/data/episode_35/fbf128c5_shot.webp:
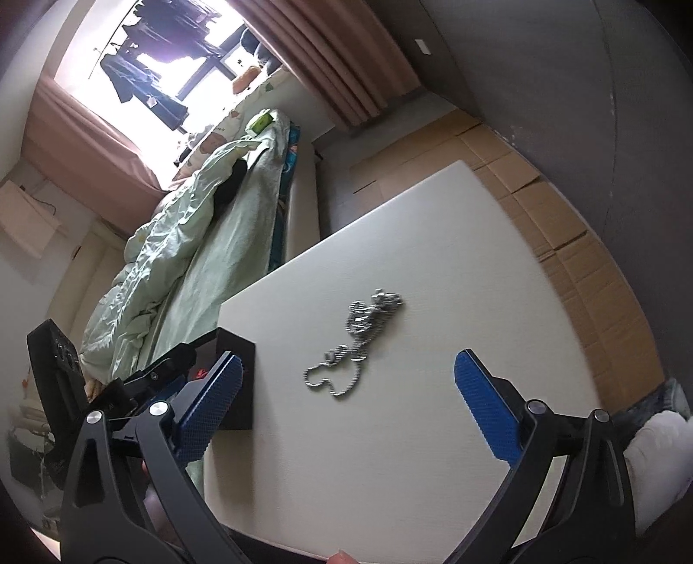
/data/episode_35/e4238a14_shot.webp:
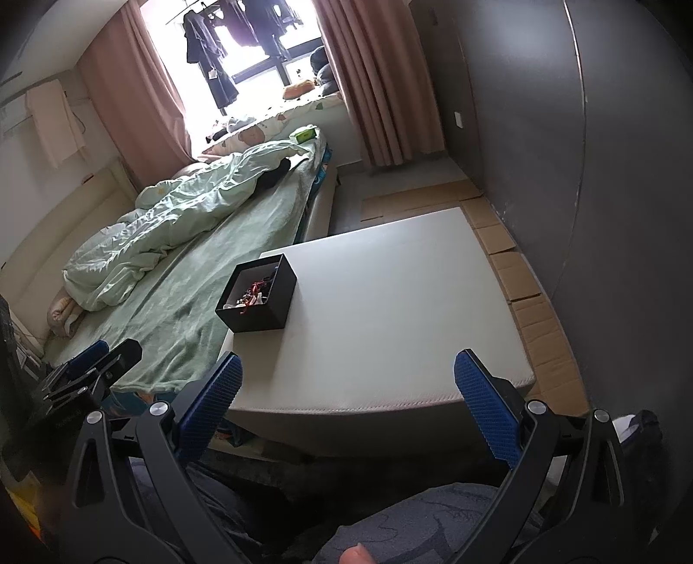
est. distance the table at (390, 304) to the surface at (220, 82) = 2.45 metres
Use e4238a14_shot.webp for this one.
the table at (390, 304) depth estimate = 0.37 metres
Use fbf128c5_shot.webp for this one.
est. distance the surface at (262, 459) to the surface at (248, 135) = 1.48 metres
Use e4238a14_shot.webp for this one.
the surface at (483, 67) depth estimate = 0.67 metres
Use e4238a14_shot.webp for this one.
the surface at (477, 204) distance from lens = 1.21 metres
